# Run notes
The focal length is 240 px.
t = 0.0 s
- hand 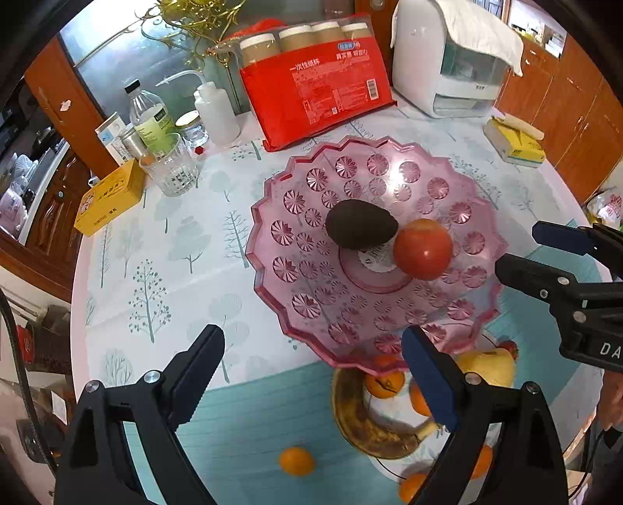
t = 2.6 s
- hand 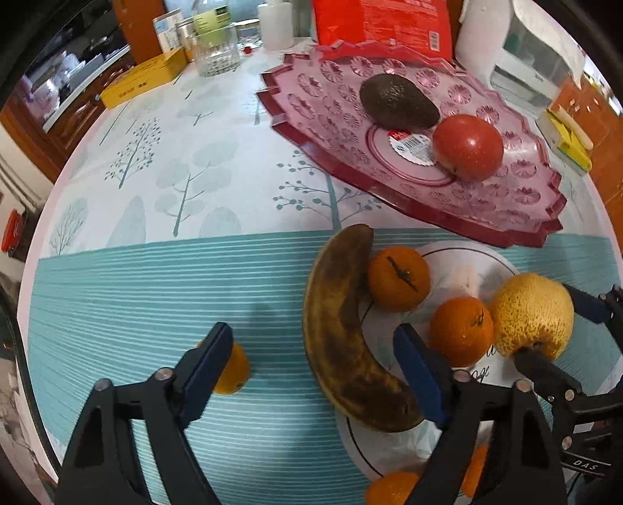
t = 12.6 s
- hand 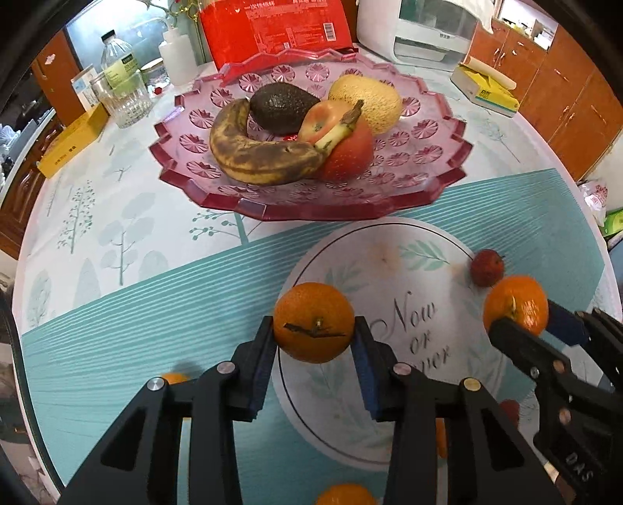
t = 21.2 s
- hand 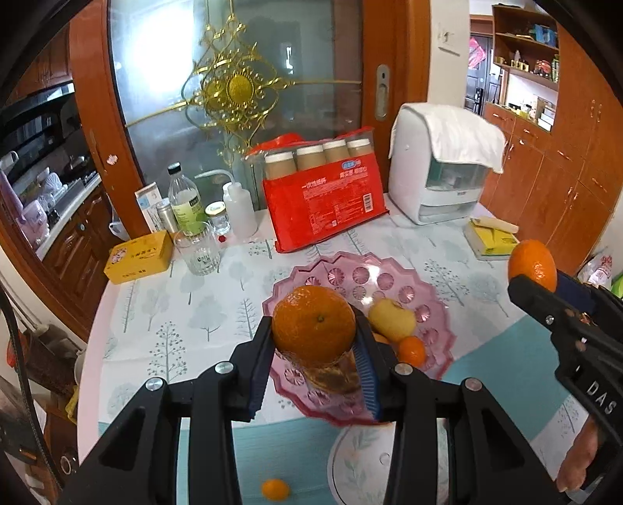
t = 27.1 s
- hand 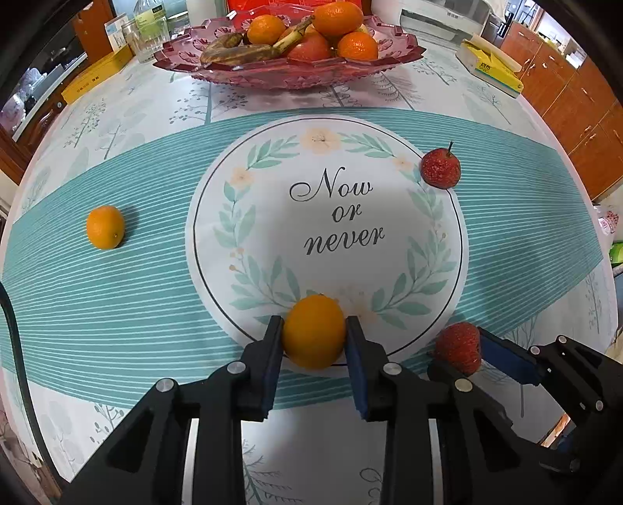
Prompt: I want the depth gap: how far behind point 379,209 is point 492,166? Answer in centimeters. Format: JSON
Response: {"value_cm": 2.8}

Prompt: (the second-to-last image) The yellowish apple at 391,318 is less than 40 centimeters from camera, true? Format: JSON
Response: {"value": true}

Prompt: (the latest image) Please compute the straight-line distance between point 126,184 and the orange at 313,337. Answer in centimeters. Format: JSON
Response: {"value_cm": 19.9}

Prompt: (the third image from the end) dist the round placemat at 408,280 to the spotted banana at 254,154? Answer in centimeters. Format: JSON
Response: {"value_cm": 14.5}

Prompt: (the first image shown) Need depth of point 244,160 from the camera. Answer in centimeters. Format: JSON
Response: {"value_cm": 37.2}

